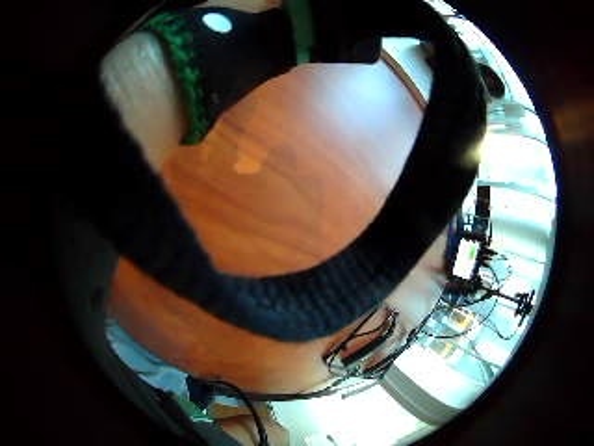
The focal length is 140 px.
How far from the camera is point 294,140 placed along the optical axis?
0.10 metres

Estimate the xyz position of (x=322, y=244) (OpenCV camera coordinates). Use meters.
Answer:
(0.018, 0.026, 0.119)

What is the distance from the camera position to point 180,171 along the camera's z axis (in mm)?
74

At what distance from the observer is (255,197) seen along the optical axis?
9.5cm

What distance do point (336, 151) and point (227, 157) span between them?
3.39 inches

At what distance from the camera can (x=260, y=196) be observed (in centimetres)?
9.6

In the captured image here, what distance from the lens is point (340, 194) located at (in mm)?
118

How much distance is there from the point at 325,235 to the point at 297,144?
77 mm

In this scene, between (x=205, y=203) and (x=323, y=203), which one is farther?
(x=323, y=203)

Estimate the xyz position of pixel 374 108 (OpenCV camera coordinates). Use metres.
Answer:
(0.081, -0.119, 0.121)

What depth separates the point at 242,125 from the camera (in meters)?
0.09

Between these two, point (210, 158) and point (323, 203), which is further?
point (323, 203)

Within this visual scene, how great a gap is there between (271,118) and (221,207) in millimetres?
76

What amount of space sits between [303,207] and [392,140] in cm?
13.5

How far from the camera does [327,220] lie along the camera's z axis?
0.384 ft

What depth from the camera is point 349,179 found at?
4.69 inches

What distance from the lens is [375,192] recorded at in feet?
0.43

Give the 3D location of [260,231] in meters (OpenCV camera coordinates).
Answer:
(-0.030, 0.012, 0.100)

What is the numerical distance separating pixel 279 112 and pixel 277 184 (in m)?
0.06
